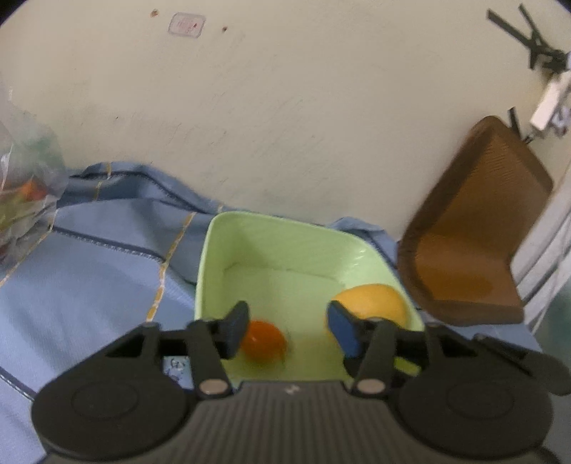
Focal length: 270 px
Input: What's the distance from my viewpoint to pixel (258, 80)? Reply in plain English.
Output: From where the picture was taken, pixel (258, 80) is about 224 millimeters away.
Input: What is the Euclidean distance between pixel (391, 49) and pixel (127, 294)? Reply in plain English.
Output: Pixel (391, 49) and pixel (127, 294) are 342 millimeters apart.
Input: How far do you reckon pixel (258, 80) is from pixel (231, 343)? Reply in plain English.
Output: The estimated distance from pixel (231, 343) to pixel (258, 80) is 235 millimeters.
Input: Between pixel (391, 49) and pixel (66, 298), what's closest to the camera? Reply in plain English.
Output: Between pixel (391, 49) and pixel (66, 298), the one more in the foreground is pixel (66, 298).
Input: Tell me how far into the scene pixel (127, 294) sits, measured from the camera. Reply in plain English.
Output: The camera's distance to pixel (127, 294) comes out to 178 millimeters.
Input: How much further away from here is pixel (455, 146) than pixel (231, 343)? Reply in plain English.
Output: Compared with pixel (231, 343), pixel (455, 146) is farther from the lens by 189 millimeters.
Input: Could you estimate how far pixel (107, 183) is from the camera? Reply in plain English.
Output: The camera's distance to pixel (107, 183) comes out to 237 millimeters.
